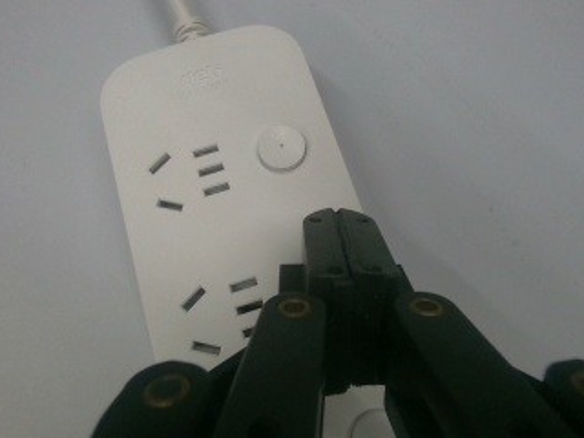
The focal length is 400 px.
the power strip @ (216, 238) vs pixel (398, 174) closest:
power strip @ (216, 238)
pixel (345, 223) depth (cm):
8.7
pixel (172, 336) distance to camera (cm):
10.6
